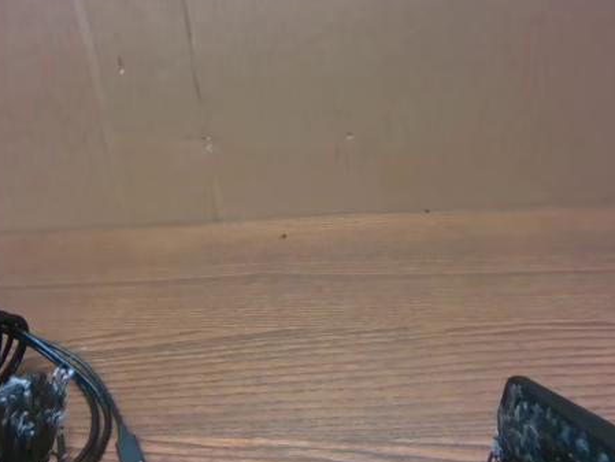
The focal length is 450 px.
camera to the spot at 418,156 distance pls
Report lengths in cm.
59.6 cm
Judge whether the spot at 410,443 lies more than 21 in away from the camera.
no
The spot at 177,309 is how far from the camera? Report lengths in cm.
45.0 cm
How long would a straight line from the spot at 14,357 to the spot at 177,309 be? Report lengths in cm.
14.8 cm
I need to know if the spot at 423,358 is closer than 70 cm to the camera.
yes
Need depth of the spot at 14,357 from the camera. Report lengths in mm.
353 mm
